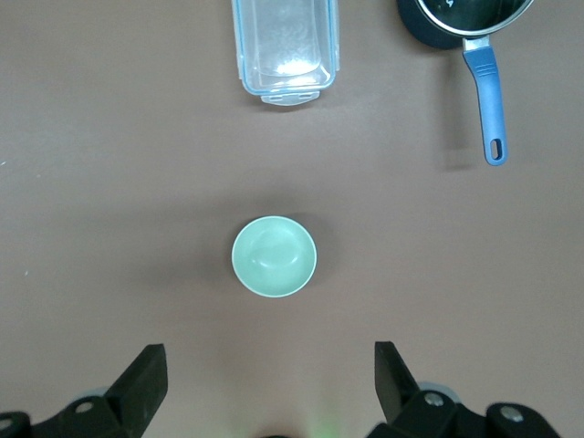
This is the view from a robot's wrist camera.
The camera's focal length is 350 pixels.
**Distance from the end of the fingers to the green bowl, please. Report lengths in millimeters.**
443 mm

